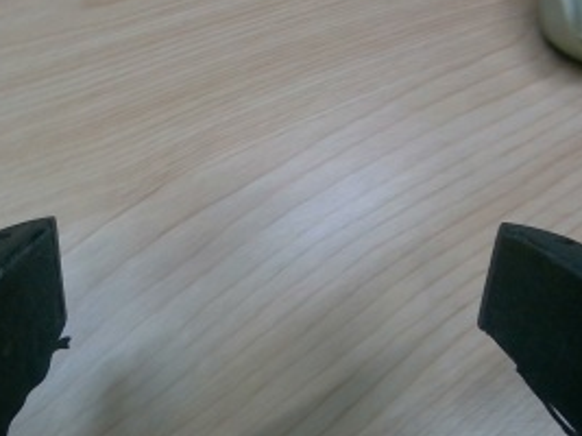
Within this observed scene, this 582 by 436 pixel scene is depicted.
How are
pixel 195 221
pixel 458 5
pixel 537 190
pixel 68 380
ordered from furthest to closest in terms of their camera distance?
pixel 458 5
pixel 537 190
pixel 195 221
pixel 68 380

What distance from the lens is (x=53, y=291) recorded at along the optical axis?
8.5cm

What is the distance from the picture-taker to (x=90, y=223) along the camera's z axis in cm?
13.1

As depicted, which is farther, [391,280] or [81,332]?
[391,280]

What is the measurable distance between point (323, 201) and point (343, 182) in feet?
0.034

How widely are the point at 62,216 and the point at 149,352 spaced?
0.160 feet

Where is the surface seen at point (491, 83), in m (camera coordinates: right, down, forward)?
(0.073, -0.049, 0.186)

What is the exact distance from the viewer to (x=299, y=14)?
0.193 m

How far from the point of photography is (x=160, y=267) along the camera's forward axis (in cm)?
12.8

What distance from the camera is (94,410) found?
0.106m

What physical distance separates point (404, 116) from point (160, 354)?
114mm

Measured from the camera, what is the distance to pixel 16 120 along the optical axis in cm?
14.6

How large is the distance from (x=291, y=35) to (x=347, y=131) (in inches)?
1.98

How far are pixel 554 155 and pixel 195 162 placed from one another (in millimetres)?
120

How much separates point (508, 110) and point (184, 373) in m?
0.145

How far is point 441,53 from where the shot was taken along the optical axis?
0.191m

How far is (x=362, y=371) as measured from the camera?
0.122 metres

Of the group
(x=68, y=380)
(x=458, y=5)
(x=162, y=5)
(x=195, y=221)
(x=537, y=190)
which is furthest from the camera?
(x=458, y=5)

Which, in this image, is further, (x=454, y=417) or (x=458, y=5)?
(x=458, y=5)

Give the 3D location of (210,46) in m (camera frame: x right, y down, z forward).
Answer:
(-0.031, -0.064, 0.176)

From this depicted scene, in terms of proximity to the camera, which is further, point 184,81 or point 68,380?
point 184,81

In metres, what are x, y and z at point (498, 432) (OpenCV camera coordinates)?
(0.049, 0.052, 0.120)

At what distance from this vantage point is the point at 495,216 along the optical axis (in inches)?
6.07
